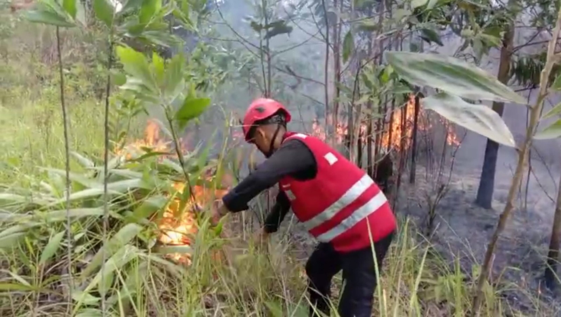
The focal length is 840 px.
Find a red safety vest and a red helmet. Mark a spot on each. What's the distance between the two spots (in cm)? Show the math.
Red safety vest: pixel (338, 200), depth ≈ 399.1 cm
Red helmet: pixel (261, 113), depth ≈ 403.7 cm
Gap in the image plane ≈ 55.8 cm
Depth gap = 403.7 − 399.1 = 4.6 cm
Straight-line distance = √(gap in the image plane² + depth gap²) = √(55.8² + 4.6²) = 56.0 cm
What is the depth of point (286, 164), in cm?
382.1
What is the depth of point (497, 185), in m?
5.221
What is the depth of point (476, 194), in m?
5.292
